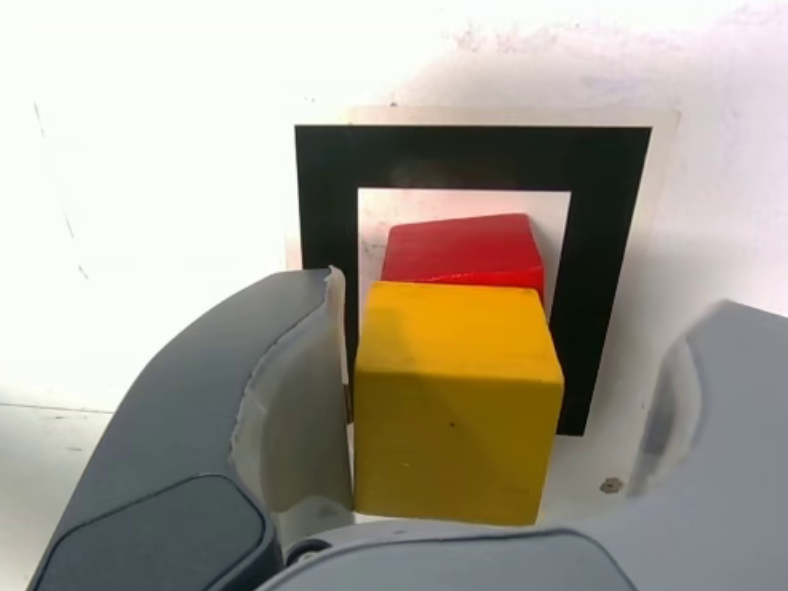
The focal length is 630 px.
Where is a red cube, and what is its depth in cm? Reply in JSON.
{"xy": [464, 251], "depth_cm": 16.6}
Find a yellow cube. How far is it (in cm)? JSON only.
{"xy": [457, 400], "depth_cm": 12.3}
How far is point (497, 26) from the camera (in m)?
0.160
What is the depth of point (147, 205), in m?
0.199
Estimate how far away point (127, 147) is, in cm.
19.0
